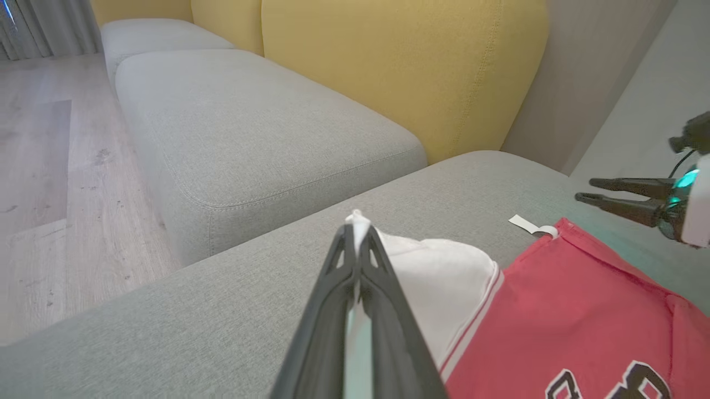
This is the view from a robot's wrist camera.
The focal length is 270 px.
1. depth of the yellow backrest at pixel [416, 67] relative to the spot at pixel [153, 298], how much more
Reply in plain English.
How much farther the yellow backrest at pixel [416, 67] is than the spot at pixel [153, 298] from the camera: 17.1 in.
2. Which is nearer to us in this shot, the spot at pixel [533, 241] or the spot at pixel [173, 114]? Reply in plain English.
In this photo, of the spot at pixel [533, 241] and the spot at pixel [173, 114], the one closer to the camera is the spot at pixel [533, 241].
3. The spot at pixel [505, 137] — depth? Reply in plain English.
Along the camera's viewing axis, the spot at pixel [505, 137] is 32.6 in out.
